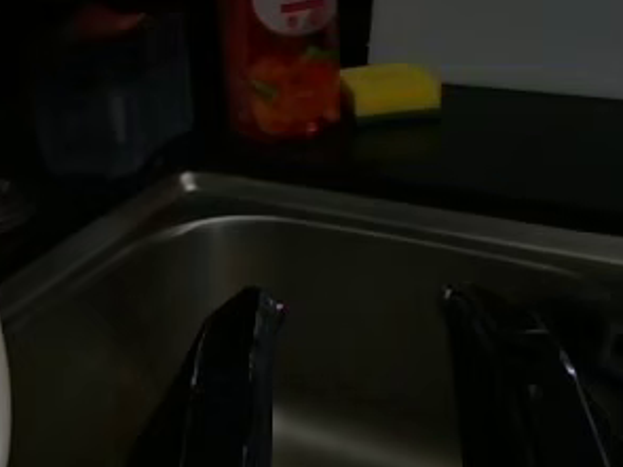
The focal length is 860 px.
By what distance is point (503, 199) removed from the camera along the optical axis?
0.580 metres

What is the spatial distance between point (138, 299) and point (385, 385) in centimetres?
19.0

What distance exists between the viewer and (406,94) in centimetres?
68.9

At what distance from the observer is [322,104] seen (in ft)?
2.186

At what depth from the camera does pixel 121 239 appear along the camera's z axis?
585 mm

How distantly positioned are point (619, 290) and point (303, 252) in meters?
0.215

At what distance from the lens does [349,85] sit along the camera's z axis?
688 mm

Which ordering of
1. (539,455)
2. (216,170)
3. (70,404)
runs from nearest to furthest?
(539,455) < (70,404) < (216,170)

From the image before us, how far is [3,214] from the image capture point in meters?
0.538

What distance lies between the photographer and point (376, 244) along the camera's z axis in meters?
0.589

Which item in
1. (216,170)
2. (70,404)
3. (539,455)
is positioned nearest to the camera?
(539,455)

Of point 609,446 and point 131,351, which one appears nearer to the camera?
point 609,446

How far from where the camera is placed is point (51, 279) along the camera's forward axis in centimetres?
53.0

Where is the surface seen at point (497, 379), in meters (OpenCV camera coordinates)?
(0.018, 0.014, 0.085)

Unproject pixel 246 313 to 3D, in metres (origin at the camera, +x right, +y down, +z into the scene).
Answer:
(-0.008, 0.009, 0.100)

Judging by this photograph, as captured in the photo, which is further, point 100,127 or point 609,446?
point 100,127

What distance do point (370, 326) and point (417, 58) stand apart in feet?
0.930

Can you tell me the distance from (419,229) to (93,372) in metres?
0.240

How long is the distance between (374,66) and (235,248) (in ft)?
0.685

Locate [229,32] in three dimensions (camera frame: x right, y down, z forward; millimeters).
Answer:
(-62, -152, 634)

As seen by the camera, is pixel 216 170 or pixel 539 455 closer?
pixel 539 455

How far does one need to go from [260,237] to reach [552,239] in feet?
0.665

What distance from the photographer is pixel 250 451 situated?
0.080 metres
